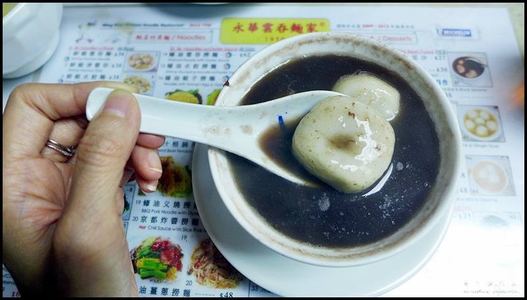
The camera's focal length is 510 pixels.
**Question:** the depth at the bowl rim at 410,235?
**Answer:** 21.7 cm.

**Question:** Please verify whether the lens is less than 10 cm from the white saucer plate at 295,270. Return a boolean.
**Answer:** False

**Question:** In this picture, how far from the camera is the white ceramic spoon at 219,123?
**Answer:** 24.0 cm.

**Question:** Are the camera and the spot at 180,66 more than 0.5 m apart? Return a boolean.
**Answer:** False

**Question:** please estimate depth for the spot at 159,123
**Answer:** 23.6 cm.

